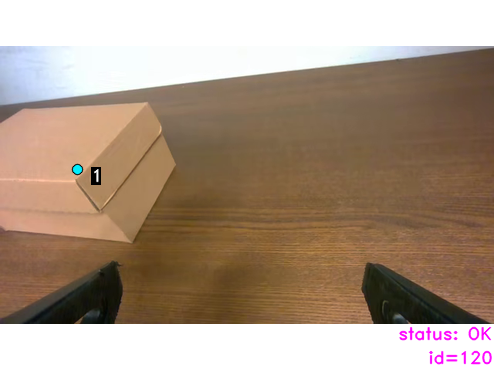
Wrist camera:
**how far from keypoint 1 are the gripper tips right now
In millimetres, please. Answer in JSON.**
{"value_mm": 198}

